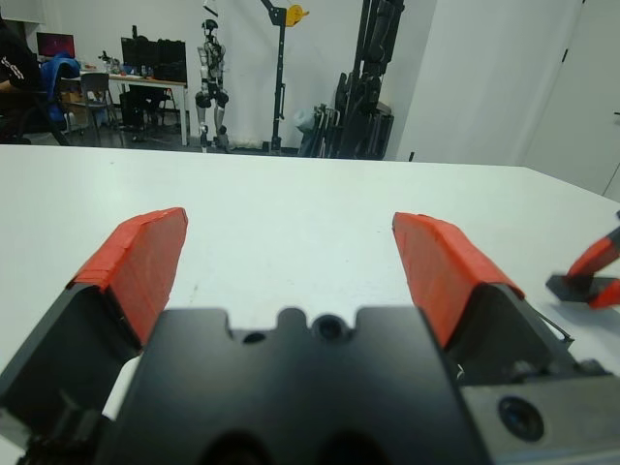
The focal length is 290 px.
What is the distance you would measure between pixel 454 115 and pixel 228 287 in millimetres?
3029

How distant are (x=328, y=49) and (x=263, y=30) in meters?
0.728

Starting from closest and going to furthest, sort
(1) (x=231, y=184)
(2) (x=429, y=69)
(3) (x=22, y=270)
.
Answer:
(3) (x=22, y=270)
(1) (x=231, y=184)
(2) (x=429, y=69)

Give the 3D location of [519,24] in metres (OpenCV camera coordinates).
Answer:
(1.824, -1.751, 2.252)

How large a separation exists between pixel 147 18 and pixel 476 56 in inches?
137.38

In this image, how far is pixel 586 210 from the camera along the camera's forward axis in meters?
0.503

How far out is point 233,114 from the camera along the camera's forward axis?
3.547m

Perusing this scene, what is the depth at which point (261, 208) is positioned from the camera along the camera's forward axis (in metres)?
0.414

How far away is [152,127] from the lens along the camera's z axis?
380.7 centimetres

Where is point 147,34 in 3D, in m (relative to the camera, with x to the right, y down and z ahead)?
(-1.695, -2.467, 3.403)

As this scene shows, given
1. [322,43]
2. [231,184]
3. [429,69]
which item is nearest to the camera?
[231,184]

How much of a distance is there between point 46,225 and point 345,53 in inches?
144.39

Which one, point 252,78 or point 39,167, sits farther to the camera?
point 252,78

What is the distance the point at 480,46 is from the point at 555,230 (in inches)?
108.24

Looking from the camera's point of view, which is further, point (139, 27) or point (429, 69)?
point (139, 27)

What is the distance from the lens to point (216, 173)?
0.538 m

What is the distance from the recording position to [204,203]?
16.32 inches

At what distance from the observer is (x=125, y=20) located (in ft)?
10.960

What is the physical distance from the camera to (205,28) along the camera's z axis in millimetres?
3089

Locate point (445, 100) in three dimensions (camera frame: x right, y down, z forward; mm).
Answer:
(1345, -1256, 2546)

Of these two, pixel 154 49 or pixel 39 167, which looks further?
pixel 154 49

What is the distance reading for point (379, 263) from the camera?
0.310 metres

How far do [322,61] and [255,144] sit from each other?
119.9cm
